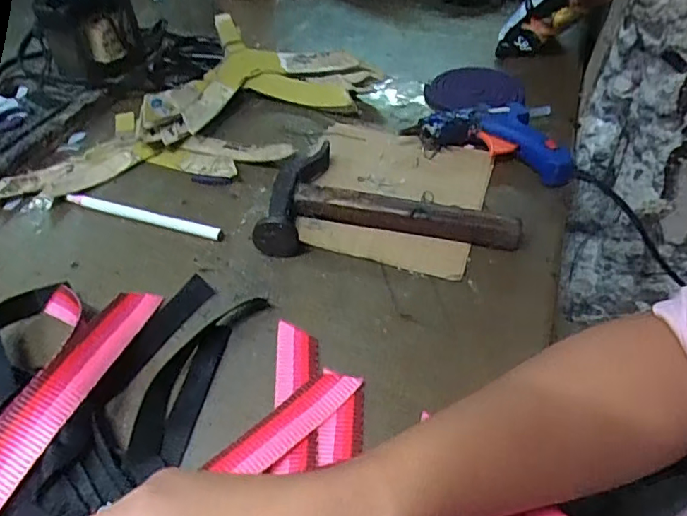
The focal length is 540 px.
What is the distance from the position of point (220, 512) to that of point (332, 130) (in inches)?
15.45

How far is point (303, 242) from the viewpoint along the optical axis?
40.4 cm

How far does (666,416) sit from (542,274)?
143 mm

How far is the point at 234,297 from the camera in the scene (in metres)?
0.371

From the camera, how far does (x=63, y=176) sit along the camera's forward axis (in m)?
0.467

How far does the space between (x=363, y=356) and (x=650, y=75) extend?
30.3 centimetres

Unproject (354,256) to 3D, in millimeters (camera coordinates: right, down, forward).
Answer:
(8, -1, 396)

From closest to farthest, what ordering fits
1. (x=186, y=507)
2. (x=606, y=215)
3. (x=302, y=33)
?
(x=186, y=507), (x=606, y=215), (x=302, y=33)

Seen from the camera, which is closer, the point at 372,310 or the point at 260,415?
the point at 260,415

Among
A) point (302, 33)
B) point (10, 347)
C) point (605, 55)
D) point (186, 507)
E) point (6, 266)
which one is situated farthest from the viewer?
point (302, 33)

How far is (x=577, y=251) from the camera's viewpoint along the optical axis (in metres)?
0.531

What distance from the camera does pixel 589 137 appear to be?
508 mm

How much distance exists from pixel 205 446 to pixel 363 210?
19.9 centimetres

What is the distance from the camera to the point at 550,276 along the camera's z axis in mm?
380

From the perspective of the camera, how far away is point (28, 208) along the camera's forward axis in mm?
438

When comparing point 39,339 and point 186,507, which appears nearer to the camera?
point 186,507

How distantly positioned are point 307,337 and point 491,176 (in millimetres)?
221

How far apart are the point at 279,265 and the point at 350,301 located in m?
0.063

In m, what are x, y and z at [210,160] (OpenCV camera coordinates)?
(-0.118, -0.087, 0.477)

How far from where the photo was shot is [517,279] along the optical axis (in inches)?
14.97

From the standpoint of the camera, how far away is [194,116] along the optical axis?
506mm

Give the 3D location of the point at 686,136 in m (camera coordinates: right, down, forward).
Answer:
(0.254, -0.090, 0.397)

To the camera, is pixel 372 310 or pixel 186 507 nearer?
pixel 186 507
